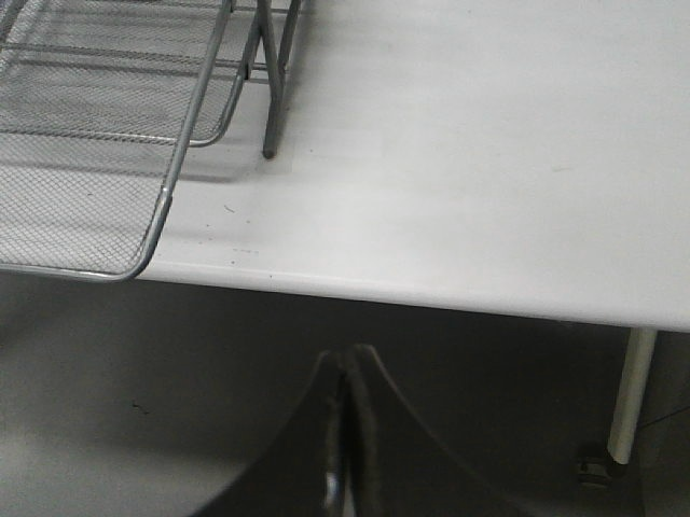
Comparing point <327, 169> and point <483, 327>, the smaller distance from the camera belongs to point <327, 169>.
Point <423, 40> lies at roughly 51.7 centimetres from the camera.
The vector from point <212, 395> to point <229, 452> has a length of 11.3 centimetres.
